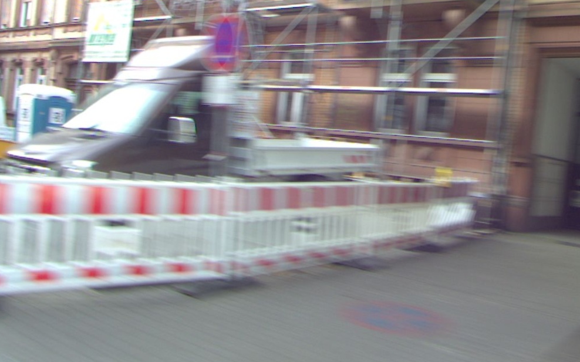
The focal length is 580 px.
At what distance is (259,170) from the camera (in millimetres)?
8917

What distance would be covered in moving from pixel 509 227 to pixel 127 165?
7938 mm

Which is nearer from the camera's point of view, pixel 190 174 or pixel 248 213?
pixel 248 213

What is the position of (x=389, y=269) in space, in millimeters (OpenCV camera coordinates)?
(1308, 1109, 7476)

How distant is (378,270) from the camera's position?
7.32 meters

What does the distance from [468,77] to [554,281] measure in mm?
6002

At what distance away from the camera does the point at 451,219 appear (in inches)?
393

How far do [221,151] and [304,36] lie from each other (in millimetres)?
8318

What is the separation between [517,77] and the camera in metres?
11.9

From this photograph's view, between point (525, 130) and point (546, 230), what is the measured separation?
8.76ft

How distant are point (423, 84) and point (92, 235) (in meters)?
8.22

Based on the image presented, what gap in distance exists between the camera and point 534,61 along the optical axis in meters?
11.6

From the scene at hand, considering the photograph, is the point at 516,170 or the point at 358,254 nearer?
the point at 358,254

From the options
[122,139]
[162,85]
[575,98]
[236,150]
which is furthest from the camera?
[575,98]

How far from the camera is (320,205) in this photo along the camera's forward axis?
22.5ft

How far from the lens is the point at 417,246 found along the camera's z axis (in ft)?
29.5

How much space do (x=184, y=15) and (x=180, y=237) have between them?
1216 centimetres

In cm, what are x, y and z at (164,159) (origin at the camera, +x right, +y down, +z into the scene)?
(-159, -27, 767)

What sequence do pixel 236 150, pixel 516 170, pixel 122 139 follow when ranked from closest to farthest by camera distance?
pixel 122 139 < pixel 236 150 < pixel 516 170

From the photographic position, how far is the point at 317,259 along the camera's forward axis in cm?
687

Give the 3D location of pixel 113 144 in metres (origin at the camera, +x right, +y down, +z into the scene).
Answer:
(-2.13, -0.43, 7.32)

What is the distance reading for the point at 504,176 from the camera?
11827mm

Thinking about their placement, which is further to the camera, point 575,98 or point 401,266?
point 575,98
